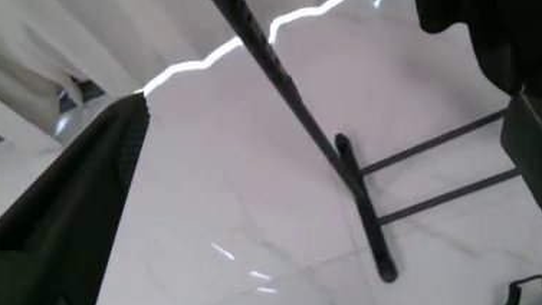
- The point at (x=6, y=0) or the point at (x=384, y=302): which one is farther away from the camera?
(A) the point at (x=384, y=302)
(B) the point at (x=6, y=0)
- B
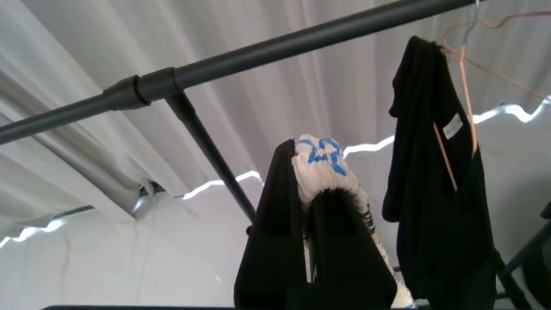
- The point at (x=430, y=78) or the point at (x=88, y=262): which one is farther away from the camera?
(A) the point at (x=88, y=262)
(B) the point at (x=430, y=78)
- A
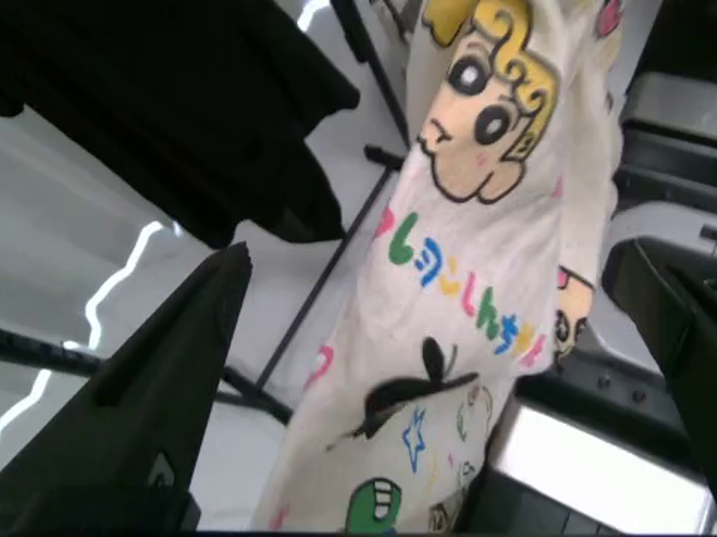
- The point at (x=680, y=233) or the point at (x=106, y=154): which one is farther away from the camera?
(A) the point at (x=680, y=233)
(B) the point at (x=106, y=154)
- B
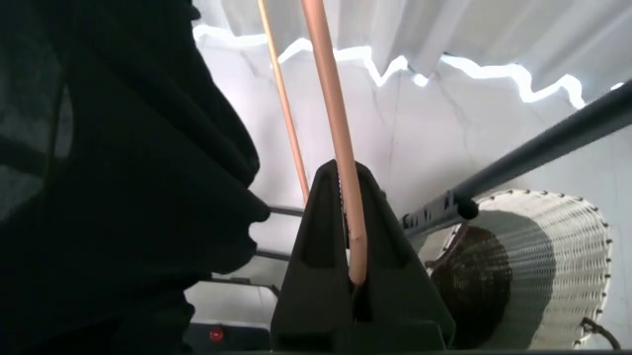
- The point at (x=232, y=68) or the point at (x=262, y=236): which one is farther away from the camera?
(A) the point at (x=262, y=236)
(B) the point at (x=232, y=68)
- B
